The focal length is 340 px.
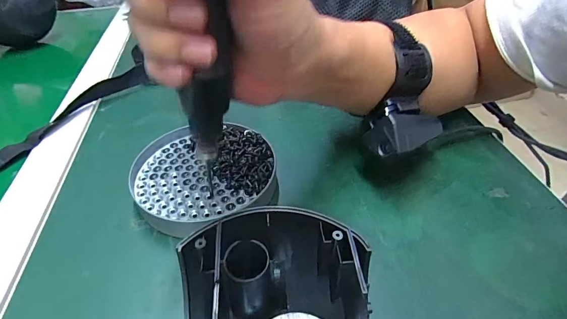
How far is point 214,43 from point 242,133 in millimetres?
145

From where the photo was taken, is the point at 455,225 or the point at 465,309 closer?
the point at 465,309

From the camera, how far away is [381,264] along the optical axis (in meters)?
0.226

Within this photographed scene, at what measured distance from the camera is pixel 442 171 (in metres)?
0.288

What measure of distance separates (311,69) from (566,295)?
20.7cm

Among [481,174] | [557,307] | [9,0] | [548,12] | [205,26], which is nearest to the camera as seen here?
[205,26]

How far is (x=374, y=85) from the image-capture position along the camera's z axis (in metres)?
0.242

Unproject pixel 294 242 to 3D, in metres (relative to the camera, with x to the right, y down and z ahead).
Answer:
(0.006, 0.046, 0.190)

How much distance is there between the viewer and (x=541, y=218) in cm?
25.4

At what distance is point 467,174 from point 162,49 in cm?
25.5

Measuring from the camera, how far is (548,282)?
0.212 m

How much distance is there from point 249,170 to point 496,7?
0.750 ft

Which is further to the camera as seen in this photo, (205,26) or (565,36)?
(565,36)

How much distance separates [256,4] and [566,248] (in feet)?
0.843

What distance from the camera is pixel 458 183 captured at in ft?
0.916

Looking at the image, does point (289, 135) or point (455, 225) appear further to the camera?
point (289, 135)

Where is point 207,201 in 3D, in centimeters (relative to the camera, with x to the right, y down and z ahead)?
(-5.7, 3.2, 25.7)

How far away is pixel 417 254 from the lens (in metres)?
0.232

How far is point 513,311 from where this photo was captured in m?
0.201

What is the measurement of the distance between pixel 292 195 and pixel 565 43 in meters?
0.219

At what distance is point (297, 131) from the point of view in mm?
307

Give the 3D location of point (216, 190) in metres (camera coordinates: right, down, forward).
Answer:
(-0.052, 0.024, 0.264)

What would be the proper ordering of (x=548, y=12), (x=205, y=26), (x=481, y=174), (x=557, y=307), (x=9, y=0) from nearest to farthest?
(x=205, y=26) → (x=557, y=307) → (x=548, y=12) → (x=481, y=174) → (x=9, y=0)
